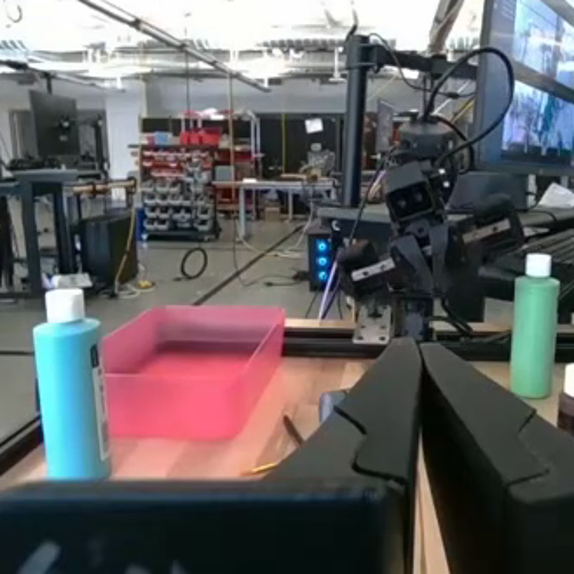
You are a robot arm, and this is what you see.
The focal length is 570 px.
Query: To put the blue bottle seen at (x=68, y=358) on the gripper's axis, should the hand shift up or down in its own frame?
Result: down
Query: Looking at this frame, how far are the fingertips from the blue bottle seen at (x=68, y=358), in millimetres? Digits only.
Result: 389
